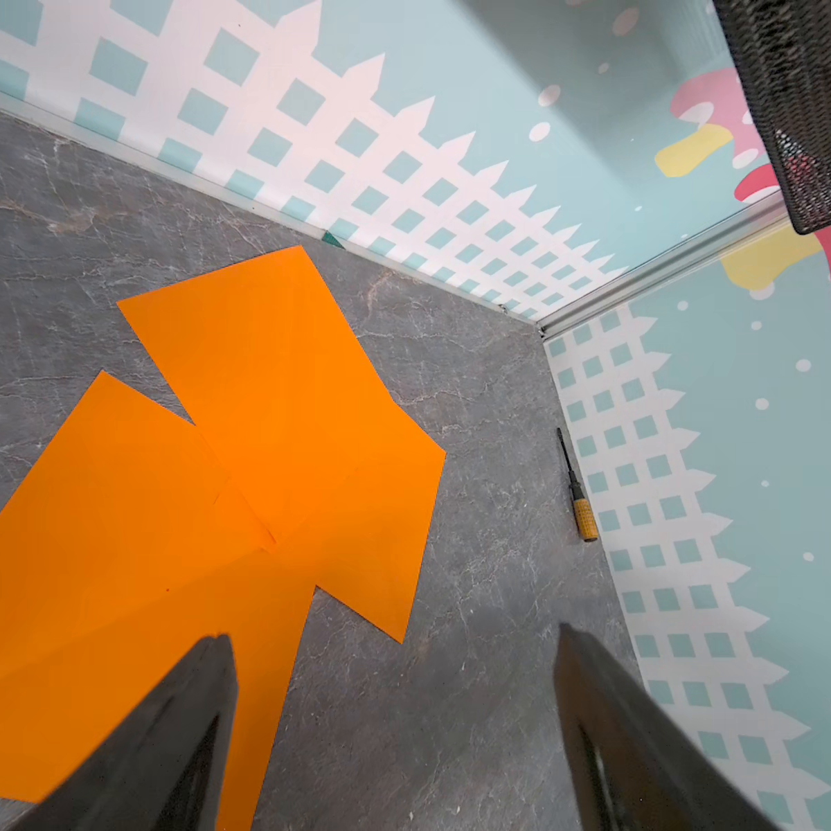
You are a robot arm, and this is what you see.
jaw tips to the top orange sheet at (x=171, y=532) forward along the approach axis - 16.1 centimeters
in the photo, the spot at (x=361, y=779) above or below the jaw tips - below
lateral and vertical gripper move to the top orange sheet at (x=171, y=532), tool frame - left by 13.5 centimeters, down by 10.9 centimeters
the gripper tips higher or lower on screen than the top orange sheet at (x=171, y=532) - lower
